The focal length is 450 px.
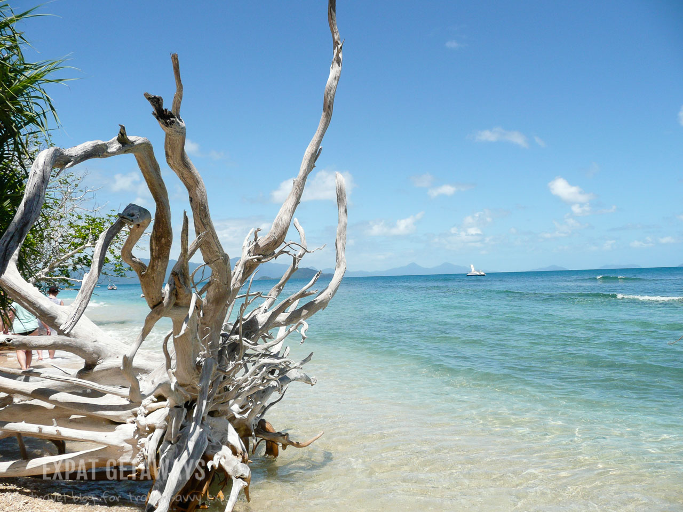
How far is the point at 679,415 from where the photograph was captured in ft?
19.8

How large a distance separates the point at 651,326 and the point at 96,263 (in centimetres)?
1566

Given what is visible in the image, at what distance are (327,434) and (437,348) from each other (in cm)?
650

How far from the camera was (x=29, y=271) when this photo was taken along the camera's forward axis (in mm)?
4059

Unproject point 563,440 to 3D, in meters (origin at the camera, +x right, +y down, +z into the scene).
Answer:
(2.56, 2.13, 5.14)

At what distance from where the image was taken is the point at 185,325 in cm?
282

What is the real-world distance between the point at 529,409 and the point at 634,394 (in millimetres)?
2076

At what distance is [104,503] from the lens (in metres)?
3.25

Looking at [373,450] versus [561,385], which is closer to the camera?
[373,450]

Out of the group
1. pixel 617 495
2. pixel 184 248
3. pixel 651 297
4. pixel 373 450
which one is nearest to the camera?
pixel 184 248

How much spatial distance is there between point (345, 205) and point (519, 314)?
51.0ft

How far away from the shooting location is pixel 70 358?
8.93 meters

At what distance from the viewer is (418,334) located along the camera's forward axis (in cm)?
1359

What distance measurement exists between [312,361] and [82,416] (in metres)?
6.71

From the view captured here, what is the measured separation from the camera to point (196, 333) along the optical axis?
3023 mm

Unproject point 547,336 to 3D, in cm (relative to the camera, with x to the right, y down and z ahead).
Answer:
(581, 226, 1254)

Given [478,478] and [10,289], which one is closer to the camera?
[10,289]

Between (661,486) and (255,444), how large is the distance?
369cm

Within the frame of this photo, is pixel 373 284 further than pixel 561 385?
Yes

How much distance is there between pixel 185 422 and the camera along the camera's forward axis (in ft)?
10.7

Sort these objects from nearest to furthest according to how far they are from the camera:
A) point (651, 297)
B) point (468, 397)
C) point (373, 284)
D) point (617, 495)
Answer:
point (617, 495) → point (468, 397) → point (651, 297) → point (373, 284)

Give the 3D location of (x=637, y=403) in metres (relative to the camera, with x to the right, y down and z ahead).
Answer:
(4.39, 2.18, 6.59)

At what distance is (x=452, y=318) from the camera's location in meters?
17.4
